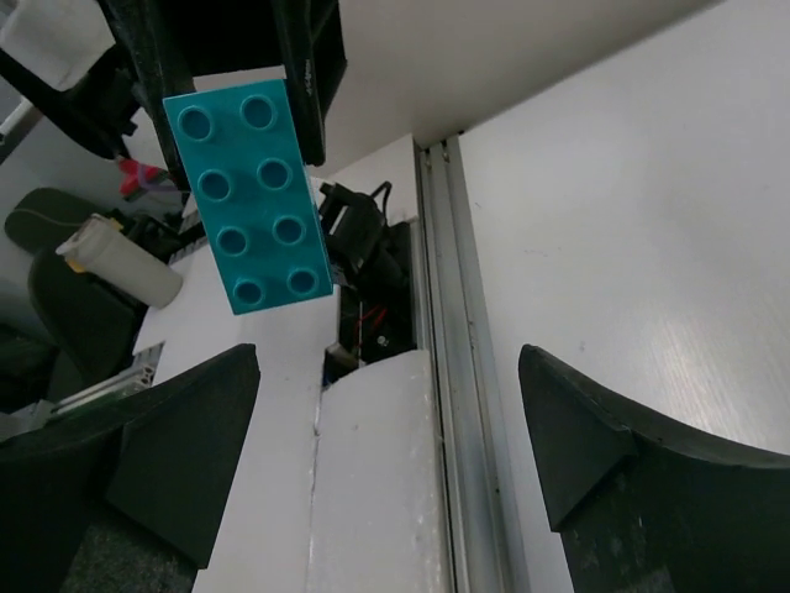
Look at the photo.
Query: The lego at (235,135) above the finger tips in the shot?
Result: Yes.
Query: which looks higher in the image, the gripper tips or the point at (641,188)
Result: The point at (641,188).
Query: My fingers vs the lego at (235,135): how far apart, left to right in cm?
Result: 3.9 cm left.
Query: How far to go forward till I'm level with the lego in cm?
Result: 3.0 cm.
